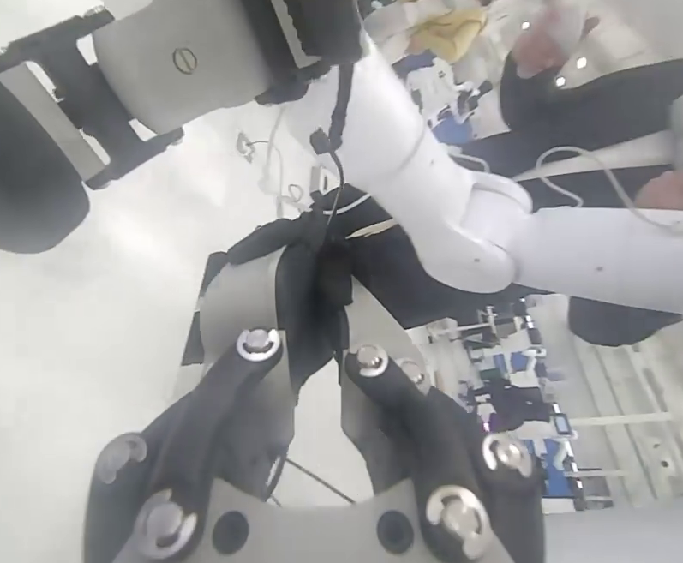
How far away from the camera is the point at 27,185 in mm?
114

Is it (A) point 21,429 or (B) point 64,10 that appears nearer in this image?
(A) point 21,429

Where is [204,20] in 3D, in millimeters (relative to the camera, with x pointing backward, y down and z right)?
(-119, -87, -46)

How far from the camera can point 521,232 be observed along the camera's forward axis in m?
0.397

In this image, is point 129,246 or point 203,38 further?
point 129,246

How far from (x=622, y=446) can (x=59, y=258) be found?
5922mm

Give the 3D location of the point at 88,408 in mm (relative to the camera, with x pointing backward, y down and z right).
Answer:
(-294, 98, -198)

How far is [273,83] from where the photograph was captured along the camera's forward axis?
132 millimetres

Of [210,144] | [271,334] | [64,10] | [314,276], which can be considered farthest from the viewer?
[210,144]

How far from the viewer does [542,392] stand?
4.884 meters

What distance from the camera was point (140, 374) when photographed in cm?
34.0

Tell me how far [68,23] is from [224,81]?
5.2cm

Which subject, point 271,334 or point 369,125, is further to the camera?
point 369,125

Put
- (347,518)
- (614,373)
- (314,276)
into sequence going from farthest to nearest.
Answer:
(614,373)
(314,276)
(347,518)

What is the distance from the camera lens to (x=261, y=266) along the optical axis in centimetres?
10.7

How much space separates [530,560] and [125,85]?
171 millimetres

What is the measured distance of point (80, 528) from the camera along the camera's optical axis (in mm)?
271

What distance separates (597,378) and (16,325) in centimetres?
567.0

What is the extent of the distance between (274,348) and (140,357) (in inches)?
12.16

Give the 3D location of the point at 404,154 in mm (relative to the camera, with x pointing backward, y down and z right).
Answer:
(-311, -106, 51)

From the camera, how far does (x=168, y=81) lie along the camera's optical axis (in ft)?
0.430

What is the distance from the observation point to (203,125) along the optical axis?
51.0 cm

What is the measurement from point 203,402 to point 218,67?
0.113m
